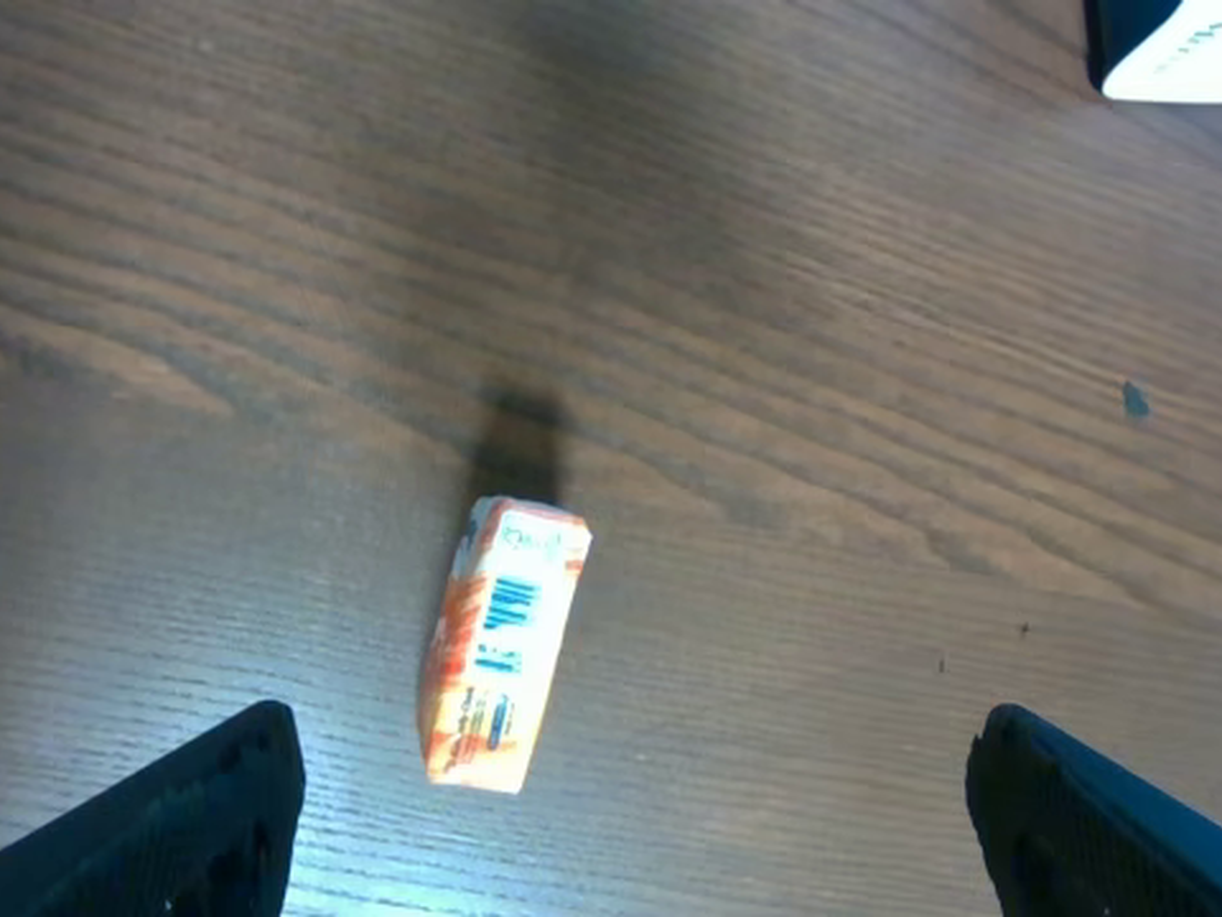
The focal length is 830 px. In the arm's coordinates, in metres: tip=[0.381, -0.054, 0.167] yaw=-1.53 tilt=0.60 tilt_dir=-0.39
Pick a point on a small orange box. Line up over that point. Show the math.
Small orange box: pixel (525, 546)
Spot straight below the gripper: (496, 626)
Gap right in the picture ≈ 0.008 m
Gap up in the picture ≈ 0.021 m
Picture right, in the arm's axes = (cos(yaw), sin(yaw)) = (cos(-1.53), sin(-1.53)) = (0.041, -0.999)
Picture up, in the arm's axes = (-sin(yaw), cos(yaw)) = (0.999, 0.041)
Move = gap right × picture right + gap up × picture up = 0.008 × (0.041, -0.999) + 0.021 × (0.999, 0.041) = (0.021, -0.007) m
Goal = tip + move = (0.381, -0.054) + (0.021, -0.007) = (0.402, -0.061) m
Distance to move = √(0.021² + (-0.007)²) = 0.022 m
Lined up before the move (within 0.02 m)? 0.022 ≥ 0.02, so no
